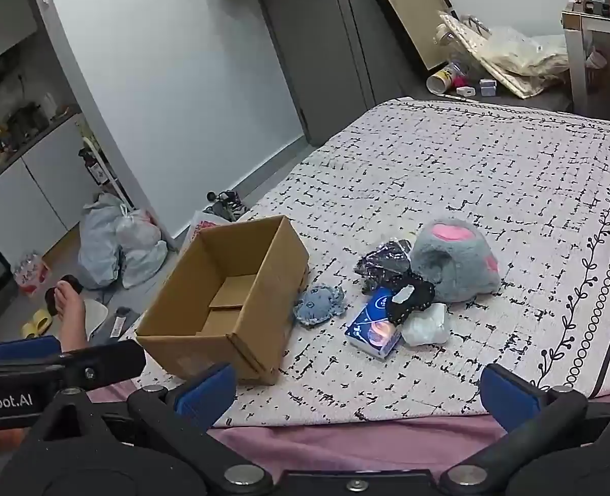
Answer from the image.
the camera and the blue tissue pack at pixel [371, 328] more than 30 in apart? No.
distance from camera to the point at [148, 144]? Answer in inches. 55.9 in.
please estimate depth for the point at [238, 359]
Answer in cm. 37.4 cm.
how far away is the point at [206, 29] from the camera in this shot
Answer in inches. 56.4 in.
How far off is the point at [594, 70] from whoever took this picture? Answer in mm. 653 mm.
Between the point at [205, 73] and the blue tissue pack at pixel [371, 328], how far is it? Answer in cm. 149.9 cm.
